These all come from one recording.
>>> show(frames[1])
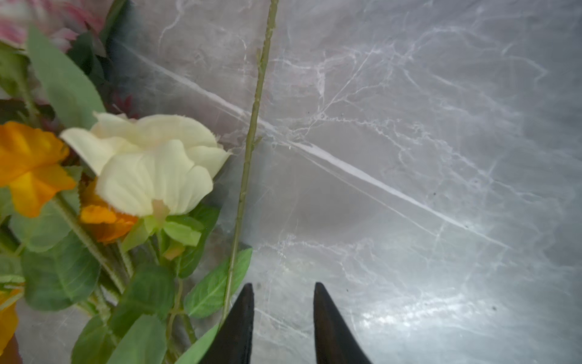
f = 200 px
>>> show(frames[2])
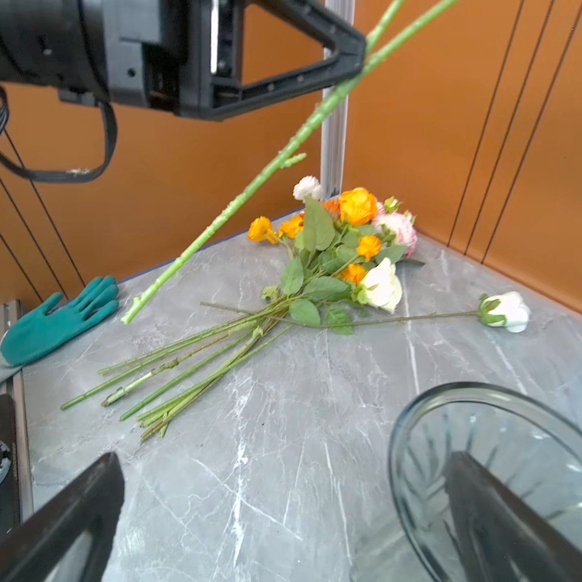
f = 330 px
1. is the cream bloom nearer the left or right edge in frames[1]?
Left.
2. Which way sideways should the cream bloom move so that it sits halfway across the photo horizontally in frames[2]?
Left.
